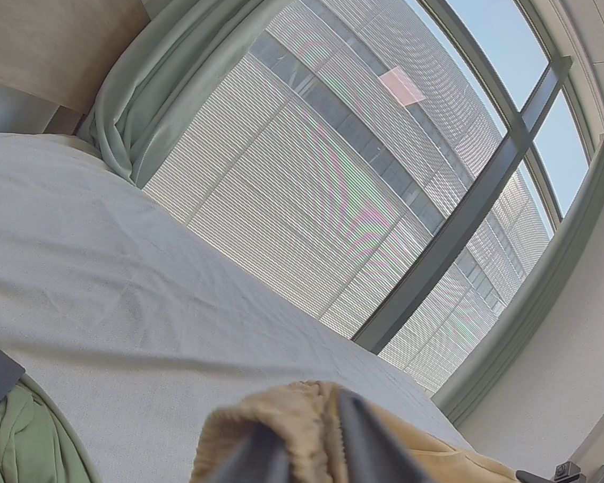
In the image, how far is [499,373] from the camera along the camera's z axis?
5.120 ft

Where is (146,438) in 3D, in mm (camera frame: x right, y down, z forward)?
(-155, 193, 213)

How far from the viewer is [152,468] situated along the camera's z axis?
18.7 centimetres

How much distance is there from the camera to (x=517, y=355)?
5.158 ft

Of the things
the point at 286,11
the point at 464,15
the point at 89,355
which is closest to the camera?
the point at 89,355

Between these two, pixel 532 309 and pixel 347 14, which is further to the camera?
pixel 532 309

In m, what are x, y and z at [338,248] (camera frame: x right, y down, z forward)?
(0.171, 0.031, 1.297)

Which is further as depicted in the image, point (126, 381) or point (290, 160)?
point (290, 160)

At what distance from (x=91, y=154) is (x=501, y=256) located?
2134 millimetres

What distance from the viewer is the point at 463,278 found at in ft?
4.799

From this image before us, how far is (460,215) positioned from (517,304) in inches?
30.67

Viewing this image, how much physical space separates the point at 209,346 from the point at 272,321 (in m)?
0.342

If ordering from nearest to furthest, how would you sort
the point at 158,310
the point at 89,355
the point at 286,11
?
the point at 89,355, the point at 158,310, the point at 286,11

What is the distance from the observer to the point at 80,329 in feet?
0.848

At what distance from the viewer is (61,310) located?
0.255 metres

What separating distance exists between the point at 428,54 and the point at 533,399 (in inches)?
87.50

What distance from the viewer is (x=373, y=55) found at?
1.101m

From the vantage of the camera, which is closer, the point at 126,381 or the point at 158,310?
the point at 126,381

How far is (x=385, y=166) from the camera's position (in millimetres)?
1261

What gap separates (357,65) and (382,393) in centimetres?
132.9

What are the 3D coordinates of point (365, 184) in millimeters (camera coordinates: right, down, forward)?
(296, -267, 1253)

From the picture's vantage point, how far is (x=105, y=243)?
1.478 ft

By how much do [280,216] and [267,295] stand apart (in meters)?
0.372
